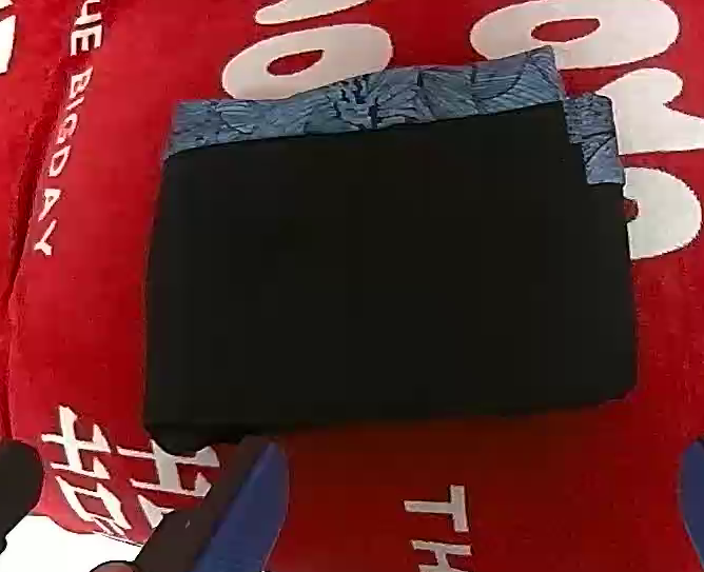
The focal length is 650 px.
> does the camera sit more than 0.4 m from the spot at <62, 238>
Yes.
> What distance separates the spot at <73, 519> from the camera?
0.552 m.
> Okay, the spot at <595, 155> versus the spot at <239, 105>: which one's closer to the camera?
The spot at <595, 155>.
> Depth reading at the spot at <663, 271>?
0.352 m.
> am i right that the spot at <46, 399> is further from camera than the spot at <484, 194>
Yes.
